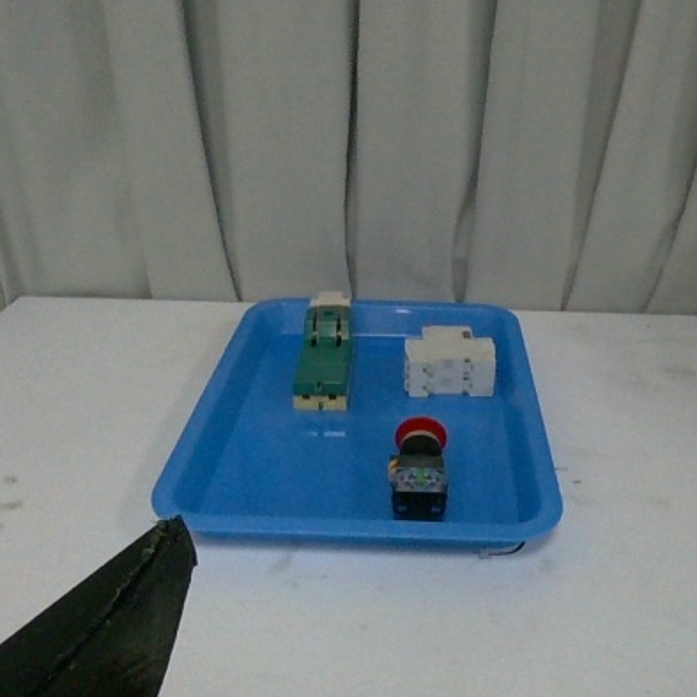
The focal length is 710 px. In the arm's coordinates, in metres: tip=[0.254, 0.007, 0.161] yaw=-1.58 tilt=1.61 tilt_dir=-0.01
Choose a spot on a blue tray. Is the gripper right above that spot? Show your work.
Blue tray: pixel (271, 474)
Where the gripper would land: below the picture
Offset right in the picture: about -0.099 m
Offset up in the picture: about 0.342 m
Picture right, in the arm's axes = (cos(yaw), sin(yaw)) = (cos(-1.58), sin(-1.58)) = (-0.009, -1.000)
Picture up, in the arm's axes = (-sin(yaw), cos(yaw)) = (1.000, -0.009)
Move = offset right * picture right + offset up * picture up = -0.099 * (-0.009, -1.000) + 0.342 * (1.000, -0.009) = (0.343, 0.096) m
Target = tip + move = (0.254, 0.007) + (0.343, 0.096) = (0.597, 0.103) m
Length of the move = sqrt(0.343^2 + 0.096^2) = 0.356 m
Lined up (within 0.02 m)? 0.356 >= 0.02, so no
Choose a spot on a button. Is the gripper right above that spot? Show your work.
Button: pixel (416, 467)
Where the gripper would land: below the picture
Offset right in the picture: about 0.005 m
Offset up in the picture: about 0.308 m
Picture right, in the arm's axes = (cos(yaw), sin(yaw)) = (cos(-1.58), sin(-1.58)) = (-0.009, -1.000)
Picture up, in the arm's axes = (-sin(yaw), cos(yaw)) = (1.000, -0.009)
Move = offset right * picture right + offset up * picture up = 0.005 * (-0.009, -1.000) + 0.308 * (1.000, -0.009) = (0.308, -0.008) m
Target = tip + move = (0.254, 0.007) + (0.308, -0.008) = (0.562, -0.001) m
Length of the move = sqrt(0.308^2 + (-0.008)^2) = 0.308 m
Lined up (within 0.02 m)? 0.308 >= 0.02, so no
